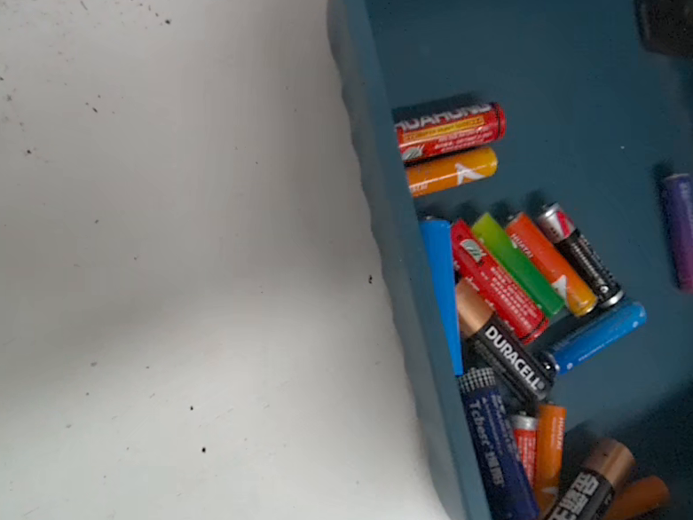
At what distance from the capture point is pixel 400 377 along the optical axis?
21.1 centimetres

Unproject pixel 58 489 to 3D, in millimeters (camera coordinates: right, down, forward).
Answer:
(-91, 68, 185)

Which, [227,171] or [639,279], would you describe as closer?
[227,171]

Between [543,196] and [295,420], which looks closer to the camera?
[295,420]

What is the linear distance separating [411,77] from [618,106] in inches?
3.41

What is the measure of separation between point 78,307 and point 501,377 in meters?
0.15

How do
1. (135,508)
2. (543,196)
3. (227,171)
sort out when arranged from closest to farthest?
(135,508)
(227,171)
(543,196)

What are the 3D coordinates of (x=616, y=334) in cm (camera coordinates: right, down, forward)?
(10.0, 2.6, 22.2)

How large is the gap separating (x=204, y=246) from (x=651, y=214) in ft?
0.57

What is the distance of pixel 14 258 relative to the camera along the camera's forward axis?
7.58 inches

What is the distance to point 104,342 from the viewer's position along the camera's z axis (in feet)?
0.64

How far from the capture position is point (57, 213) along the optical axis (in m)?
0.20

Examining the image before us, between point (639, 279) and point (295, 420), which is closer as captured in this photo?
point (295, 420)

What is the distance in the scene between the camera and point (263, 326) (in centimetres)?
20.4

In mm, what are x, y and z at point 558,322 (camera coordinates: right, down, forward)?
(79, 22, 223)

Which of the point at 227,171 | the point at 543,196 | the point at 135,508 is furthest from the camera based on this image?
the point at 543,196

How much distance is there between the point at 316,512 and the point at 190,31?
0.16 m

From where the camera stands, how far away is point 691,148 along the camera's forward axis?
247mm

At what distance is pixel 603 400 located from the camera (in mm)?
223

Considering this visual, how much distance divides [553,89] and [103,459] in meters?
0.21

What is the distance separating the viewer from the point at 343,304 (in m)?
0.21

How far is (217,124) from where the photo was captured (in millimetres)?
212

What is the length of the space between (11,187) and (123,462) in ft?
0.30
